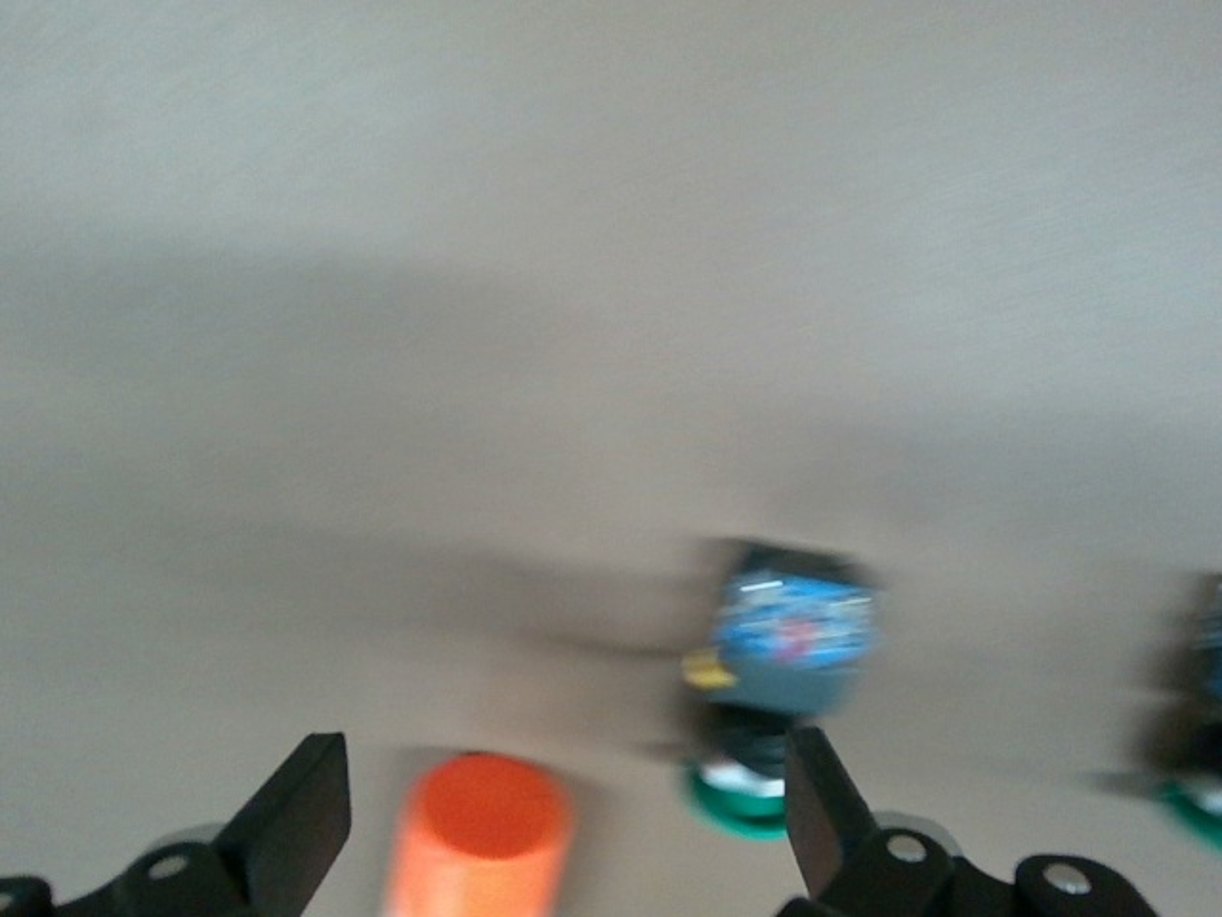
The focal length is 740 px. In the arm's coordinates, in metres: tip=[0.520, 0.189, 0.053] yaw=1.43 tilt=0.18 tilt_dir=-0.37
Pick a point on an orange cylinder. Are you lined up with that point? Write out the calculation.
Orange cylinder: at (480, 841)
Spot straight below the gripper: (591, 615)
Gap right in the picture ≈ -0.031 m
Gap up in the picture ≈ -0.054 m
Picture right, in the arm's axes = (cos(yaw), sin(yaw)) = (cos(1.43), sin(1.43)) = (0.140, 0.990)
Picture up, in the arm's axes = (-sin(yaw), cos(yaw)) = (-0.990, 0.140)
Move = gap right × picture right + gap up × picture up = -0.031 × (0.140, 0.990) + (-0.054) × (-0.990, 0.140) = (0.049, -0.038) m
Goal = tip + move = (0.520, 0.189) + (0.049, -0.038) = (0.569, 0.151) m
Distance to move = √(0.049² + (-0.038)²) = 0.062 m
Lined up (within 0.02 m)? 0.062 ≥ 0.02, so no
